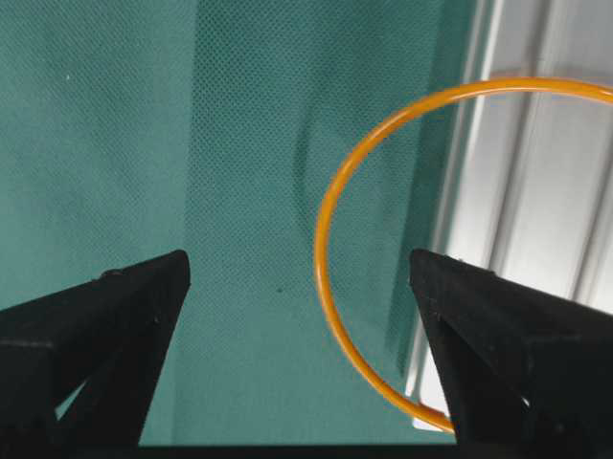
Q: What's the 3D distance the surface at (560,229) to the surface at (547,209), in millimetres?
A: 8 millimetres.
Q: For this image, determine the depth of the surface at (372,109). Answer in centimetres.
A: 22.0 centimetres.
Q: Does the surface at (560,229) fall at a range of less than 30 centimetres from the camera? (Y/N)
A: Y.
